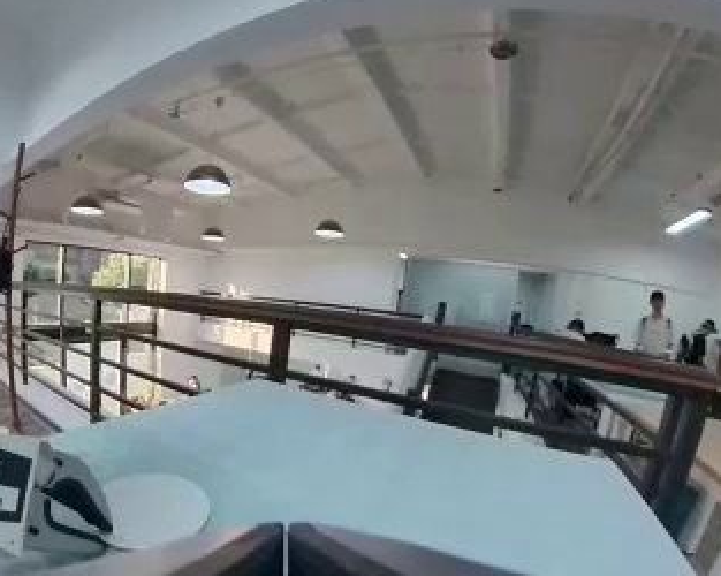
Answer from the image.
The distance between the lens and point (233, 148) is 538 centimetres.
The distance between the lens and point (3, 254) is 116 centimetres.
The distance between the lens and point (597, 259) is 555 centimetres.
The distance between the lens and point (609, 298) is 558 centimetres.
